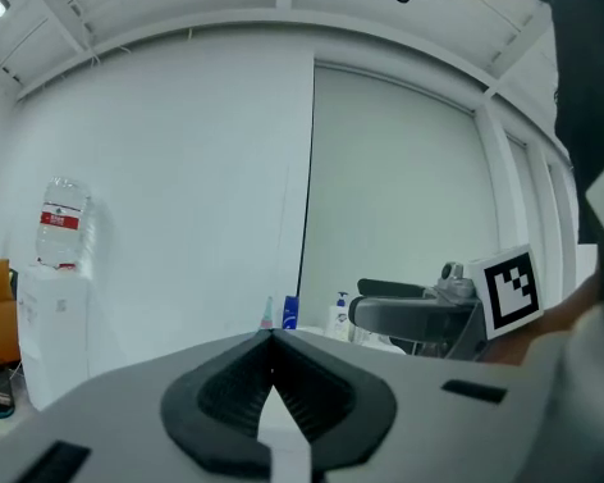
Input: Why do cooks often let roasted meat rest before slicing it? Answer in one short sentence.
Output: Resting helps the meat keep more of its juices when it is cut.
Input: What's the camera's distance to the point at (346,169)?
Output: ~102.0 cm
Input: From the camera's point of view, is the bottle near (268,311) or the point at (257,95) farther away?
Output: The point at (257,95)
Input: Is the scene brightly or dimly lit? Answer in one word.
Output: Brightly
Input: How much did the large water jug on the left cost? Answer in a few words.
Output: Can't tell from the photo.
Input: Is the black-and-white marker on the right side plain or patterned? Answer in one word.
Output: Patterned
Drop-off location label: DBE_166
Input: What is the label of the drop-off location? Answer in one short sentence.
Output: The drop-off location label is DBE_166.
